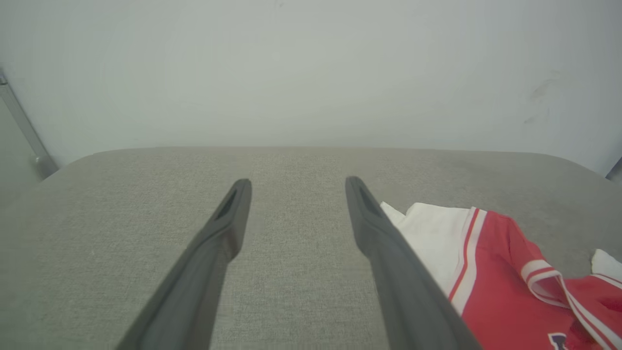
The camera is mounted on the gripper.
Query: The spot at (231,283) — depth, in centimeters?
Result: The spot at (231,283) sits about 22.6 cm away.
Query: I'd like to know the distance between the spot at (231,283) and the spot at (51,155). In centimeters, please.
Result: 78.5 cm
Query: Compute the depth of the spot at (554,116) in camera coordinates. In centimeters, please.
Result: 71.0 cm, roughly.
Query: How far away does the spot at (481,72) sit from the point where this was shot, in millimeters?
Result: Close to 616 mm.
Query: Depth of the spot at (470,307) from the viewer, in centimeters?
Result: 21.9 cm.
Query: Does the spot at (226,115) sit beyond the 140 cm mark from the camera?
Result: no
